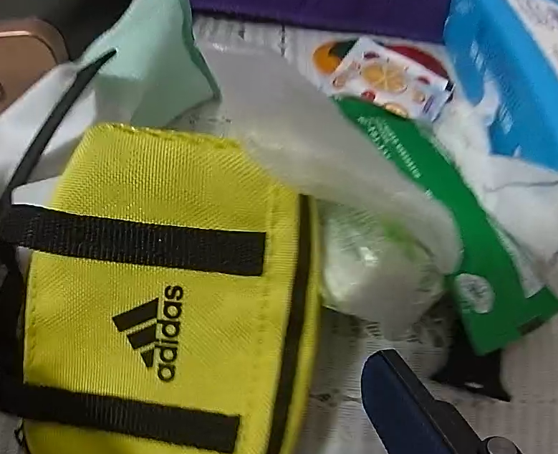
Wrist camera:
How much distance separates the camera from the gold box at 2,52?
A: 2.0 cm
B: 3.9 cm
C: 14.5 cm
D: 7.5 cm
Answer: C
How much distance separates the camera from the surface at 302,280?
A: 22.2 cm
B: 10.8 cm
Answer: B
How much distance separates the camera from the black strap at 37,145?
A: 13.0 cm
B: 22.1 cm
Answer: A
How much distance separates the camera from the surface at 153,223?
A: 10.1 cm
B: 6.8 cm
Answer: A
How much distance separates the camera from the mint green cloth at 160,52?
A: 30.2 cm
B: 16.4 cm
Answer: B
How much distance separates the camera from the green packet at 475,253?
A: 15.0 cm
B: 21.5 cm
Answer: A
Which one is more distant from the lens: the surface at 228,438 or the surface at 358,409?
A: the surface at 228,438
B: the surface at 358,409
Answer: B
